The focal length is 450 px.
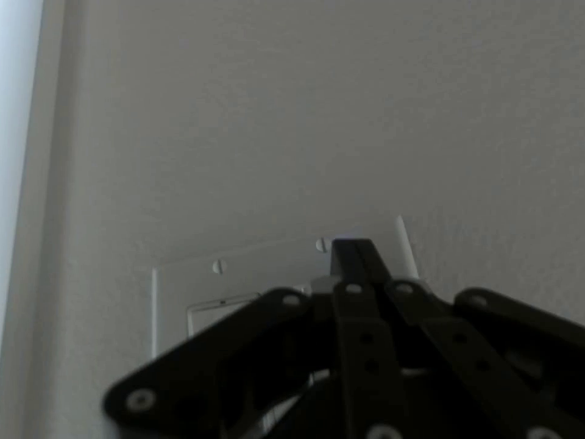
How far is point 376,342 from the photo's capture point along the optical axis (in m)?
0.097

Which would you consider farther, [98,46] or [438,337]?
[98,46]

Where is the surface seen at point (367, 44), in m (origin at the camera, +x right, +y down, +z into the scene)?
(0.037, -0.086, 0.223)

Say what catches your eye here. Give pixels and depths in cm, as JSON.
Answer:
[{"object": "pale wall switch plate", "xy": [267, 260], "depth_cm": 19.5}]

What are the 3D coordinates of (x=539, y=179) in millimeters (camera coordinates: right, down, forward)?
(98, -16, 183)

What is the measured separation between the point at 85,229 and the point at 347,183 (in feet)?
0.440

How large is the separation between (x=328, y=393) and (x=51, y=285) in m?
0.180

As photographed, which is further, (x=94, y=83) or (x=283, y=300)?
(x=94, y=83)

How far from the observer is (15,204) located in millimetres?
223

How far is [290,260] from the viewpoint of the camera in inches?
7.57

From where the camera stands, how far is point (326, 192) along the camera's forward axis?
0.201m

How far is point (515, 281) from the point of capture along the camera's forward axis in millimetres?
173

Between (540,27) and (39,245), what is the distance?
26.1 cm

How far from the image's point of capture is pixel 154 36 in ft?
0.852

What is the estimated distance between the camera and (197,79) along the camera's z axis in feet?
0.789

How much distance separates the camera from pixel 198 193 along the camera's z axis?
0.216m

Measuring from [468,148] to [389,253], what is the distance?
56mm

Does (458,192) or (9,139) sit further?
(9,139)
